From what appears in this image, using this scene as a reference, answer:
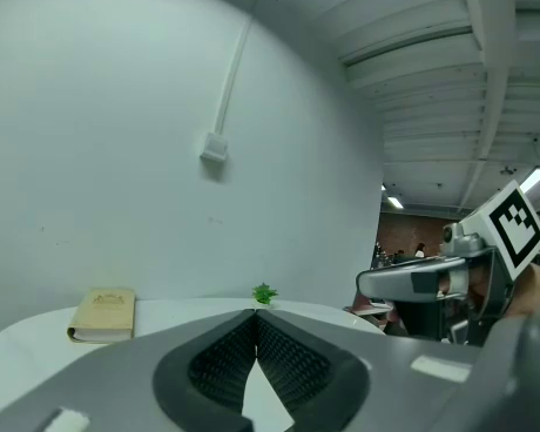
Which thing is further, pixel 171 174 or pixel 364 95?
pixel 364 95

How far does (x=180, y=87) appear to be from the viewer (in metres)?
0.53

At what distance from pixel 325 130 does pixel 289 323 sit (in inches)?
49.03

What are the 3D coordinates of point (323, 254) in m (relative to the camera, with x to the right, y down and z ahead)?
(0.369, 0.260, 1.177)

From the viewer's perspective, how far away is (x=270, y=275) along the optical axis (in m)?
0.87

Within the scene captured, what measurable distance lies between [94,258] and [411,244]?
6588 mm

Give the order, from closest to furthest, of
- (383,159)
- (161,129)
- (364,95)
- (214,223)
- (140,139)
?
(140,139) < (161,129) < (214,223) < (364,95) < (383,159)

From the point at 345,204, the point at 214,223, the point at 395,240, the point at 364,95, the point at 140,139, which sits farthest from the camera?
the point at 395,240

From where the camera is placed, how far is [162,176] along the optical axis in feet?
1.73

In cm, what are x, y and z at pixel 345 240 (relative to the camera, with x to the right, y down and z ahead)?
(62.0, 19.2, 138.4)

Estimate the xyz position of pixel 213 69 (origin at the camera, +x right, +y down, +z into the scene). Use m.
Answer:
(-0.223, -0.607, 0.594)

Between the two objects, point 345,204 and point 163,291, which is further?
point 345,204

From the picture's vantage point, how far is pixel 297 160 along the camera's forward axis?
93.7cm

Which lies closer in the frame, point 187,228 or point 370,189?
point 187,228

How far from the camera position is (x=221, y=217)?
68.0 cm

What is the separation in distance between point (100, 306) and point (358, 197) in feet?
5.75

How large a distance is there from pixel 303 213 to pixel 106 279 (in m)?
0.95

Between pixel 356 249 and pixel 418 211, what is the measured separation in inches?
188.73

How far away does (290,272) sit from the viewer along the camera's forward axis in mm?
970

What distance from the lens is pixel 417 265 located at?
0.443 ft

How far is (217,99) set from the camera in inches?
24.54

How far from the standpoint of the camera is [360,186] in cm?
151.0

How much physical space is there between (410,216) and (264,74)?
5968 mm
